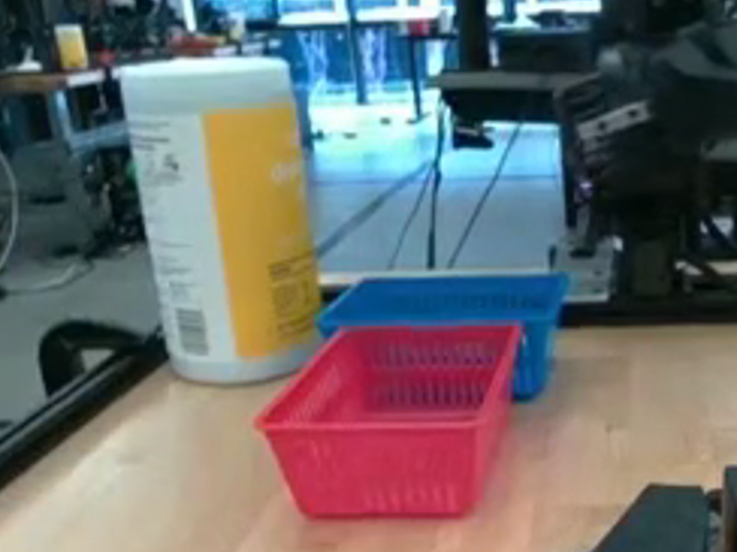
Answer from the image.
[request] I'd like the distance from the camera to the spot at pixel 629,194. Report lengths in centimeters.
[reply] I'd say 72.0 centimeters.
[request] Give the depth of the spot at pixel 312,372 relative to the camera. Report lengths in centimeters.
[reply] About 56.5 centimeters.
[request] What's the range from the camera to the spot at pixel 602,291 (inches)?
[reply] It's about 30.1 inches away.
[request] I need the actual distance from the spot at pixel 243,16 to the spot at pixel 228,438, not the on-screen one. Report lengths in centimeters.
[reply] 440.7 centimeters or so.
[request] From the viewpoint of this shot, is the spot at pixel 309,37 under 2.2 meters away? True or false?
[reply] false
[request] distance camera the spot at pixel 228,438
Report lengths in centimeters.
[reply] About 63.1 centimeters.
